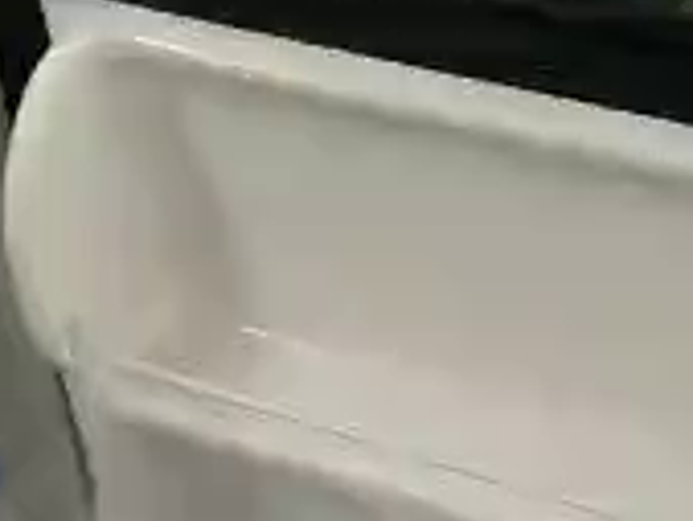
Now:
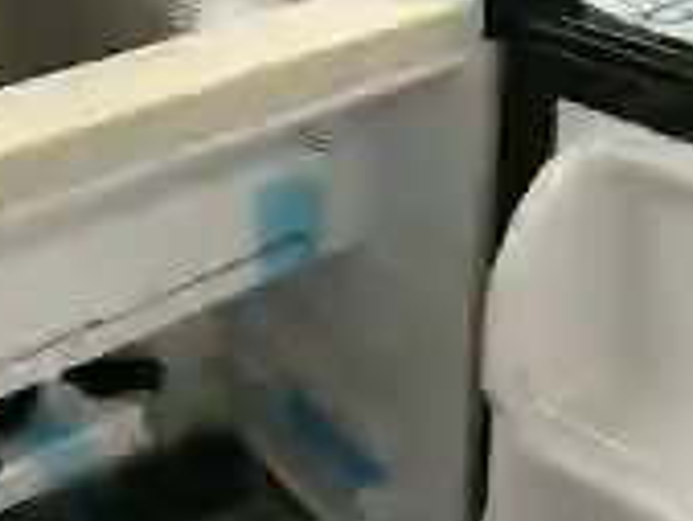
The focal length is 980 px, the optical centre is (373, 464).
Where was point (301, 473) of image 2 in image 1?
out of view
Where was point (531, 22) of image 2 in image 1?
out of view
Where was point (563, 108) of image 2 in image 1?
out of view
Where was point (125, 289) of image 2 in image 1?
out of view
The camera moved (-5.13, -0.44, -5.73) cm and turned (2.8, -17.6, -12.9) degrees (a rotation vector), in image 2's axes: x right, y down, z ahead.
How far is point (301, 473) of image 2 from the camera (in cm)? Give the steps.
In image 1: out of view, so can't triangulate
Estimated depth ≈ 86.8 cm
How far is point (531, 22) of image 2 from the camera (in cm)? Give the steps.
In image 1: out of view, so can't triangulate
Estimated depth ≈ 42.9 cm
